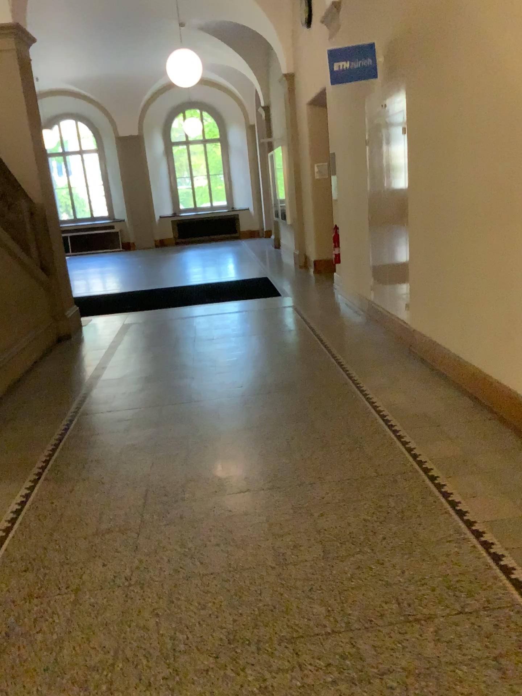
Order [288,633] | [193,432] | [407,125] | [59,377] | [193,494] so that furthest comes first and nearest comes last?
[59,377] → [407,125] → [193,432] → [193,494] → [288,633]

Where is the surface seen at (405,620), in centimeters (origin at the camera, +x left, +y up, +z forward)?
(-50, -95, 198)

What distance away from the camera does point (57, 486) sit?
123 inches

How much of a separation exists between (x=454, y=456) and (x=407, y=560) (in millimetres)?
922

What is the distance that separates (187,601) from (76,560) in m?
0.60

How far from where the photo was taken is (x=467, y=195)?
362cm

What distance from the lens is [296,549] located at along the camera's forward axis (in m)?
2.42

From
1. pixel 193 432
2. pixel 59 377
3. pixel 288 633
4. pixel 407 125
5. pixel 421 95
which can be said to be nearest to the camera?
pixel 288 633

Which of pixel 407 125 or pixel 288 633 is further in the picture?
pixel 407 125

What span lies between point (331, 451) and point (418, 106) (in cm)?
267

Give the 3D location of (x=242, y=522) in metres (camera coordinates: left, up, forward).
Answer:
(0.08, -0.83, 2.65)

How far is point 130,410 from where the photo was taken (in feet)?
13.6

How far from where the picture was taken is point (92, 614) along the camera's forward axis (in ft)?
7.05

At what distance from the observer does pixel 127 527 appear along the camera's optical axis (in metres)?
2.68

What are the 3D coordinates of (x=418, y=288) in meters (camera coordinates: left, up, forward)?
(-1.28, 0.42, 4.67)

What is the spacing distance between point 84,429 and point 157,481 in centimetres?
101

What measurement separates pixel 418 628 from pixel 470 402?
2081mm

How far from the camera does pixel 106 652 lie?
1967 mm

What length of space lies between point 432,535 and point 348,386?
6.13 feet

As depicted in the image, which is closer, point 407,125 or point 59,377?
point 407,125

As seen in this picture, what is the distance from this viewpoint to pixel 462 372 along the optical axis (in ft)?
12.8

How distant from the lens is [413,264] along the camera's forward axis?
185 inches

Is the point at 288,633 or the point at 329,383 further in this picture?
the point at 329,383
